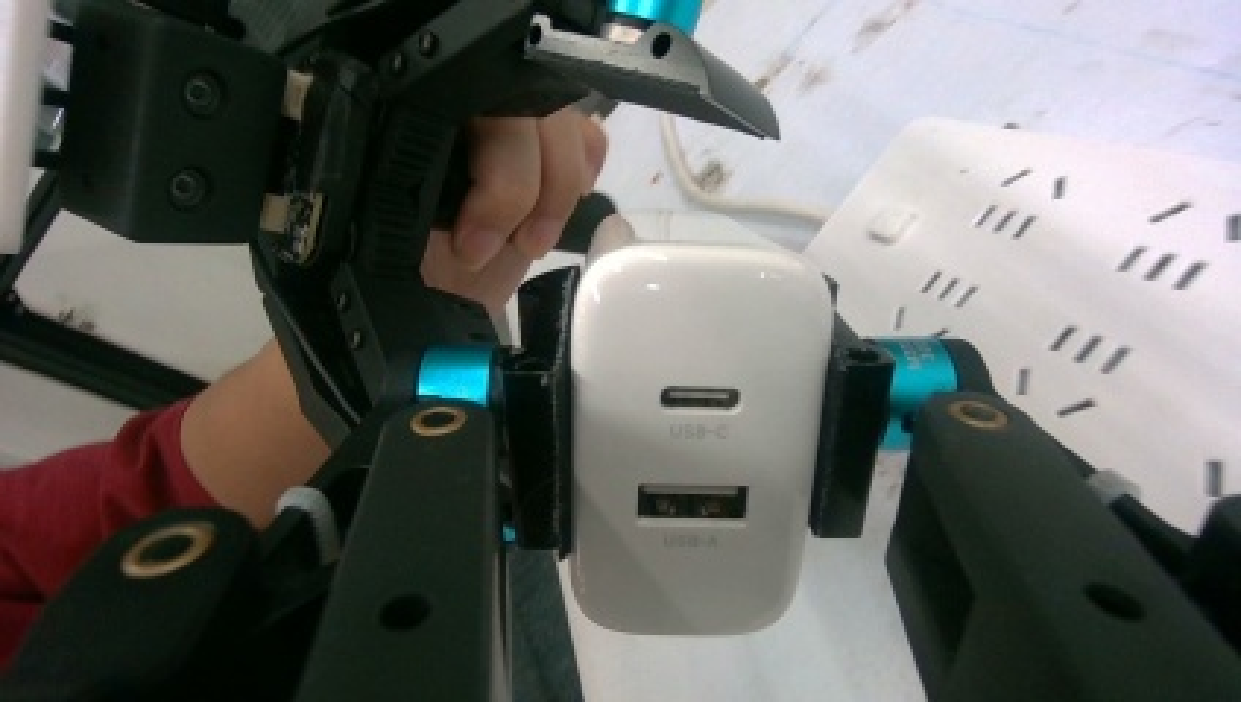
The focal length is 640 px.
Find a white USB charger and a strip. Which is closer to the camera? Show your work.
White USB charger: pixel (689, 440), depth ≈ 8.9 cm
Strip: pixel (1087, 247), depth ≈ 16.6 cm
Comparison: 8.9 < 16.6
Closer: white USB charger
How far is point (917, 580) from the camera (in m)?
0.075
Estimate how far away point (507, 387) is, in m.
0.087
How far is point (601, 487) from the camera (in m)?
0.092
